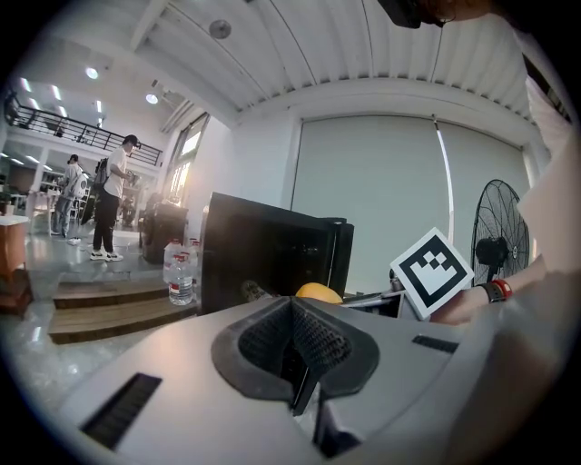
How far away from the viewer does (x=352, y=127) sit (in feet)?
4.940

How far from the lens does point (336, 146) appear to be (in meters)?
1.595

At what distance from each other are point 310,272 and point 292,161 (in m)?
1.669

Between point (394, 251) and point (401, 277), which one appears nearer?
point (401, 277)

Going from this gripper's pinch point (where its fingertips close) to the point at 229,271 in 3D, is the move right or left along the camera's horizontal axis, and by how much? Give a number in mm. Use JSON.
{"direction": "left", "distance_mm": 280}

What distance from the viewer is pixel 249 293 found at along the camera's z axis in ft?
1.754

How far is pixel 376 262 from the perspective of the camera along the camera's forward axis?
1.330 meters

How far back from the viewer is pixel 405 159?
4.004 feet

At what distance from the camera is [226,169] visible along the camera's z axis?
216.8cm

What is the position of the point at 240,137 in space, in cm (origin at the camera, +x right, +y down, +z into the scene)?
(-90.0, -168.4, 210.4)

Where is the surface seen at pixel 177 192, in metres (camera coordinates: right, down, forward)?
(-4.065, -1.418, 4.036)

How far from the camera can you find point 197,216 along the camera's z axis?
251.4cm

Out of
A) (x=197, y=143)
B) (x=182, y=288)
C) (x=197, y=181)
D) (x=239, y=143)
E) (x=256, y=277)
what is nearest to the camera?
(x=256, y=277)

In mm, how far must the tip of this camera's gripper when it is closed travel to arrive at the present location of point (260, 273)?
593

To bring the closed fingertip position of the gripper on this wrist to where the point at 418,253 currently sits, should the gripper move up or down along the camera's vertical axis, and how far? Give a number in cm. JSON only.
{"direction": "up", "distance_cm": 3.0}

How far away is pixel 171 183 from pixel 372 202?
22.600 ft

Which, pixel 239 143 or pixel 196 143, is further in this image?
pixel 196 143

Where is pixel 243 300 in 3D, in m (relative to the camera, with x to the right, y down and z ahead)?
(-0.218, 0.323, 0.586)

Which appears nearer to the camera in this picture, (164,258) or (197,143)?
(164,258)

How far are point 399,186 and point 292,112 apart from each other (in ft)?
5.855

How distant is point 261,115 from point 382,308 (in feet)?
9.243

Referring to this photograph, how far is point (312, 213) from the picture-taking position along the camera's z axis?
168.4 cm

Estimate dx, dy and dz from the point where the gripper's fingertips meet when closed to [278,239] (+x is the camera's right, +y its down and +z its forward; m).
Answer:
(-0.063, -0.018, 0.504)

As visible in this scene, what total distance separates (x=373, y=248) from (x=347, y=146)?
4.271 ft

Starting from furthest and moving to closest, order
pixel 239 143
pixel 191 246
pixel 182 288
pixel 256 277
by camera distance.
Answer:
pixel 239 143 → pixel 191 246 → pixel 182 288 → pixel 256 277

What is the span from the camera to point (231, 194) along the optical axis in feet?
6.657

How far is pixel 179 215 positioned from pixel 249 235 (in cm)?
225.2
